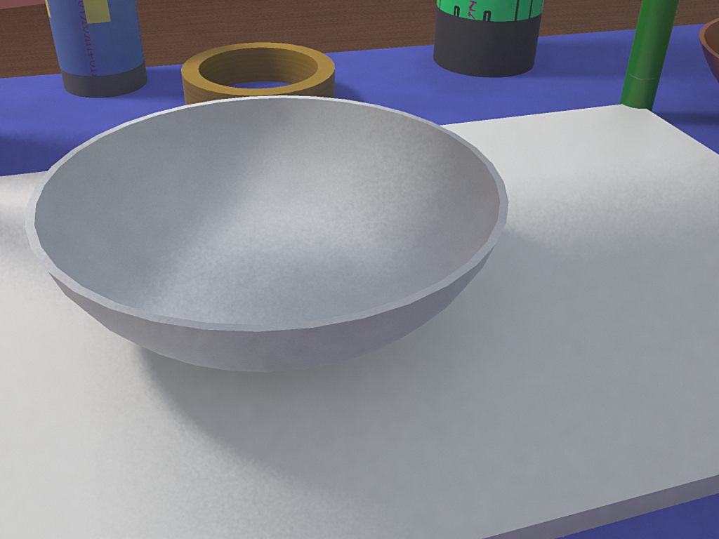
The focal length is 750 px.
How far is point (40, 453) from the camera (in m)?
0.232
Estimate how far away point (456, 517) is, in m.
0.215
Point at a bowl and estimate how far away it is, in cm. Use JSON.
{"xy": [267, 229], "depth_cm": 33.4}
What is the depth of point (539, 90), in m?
0.517
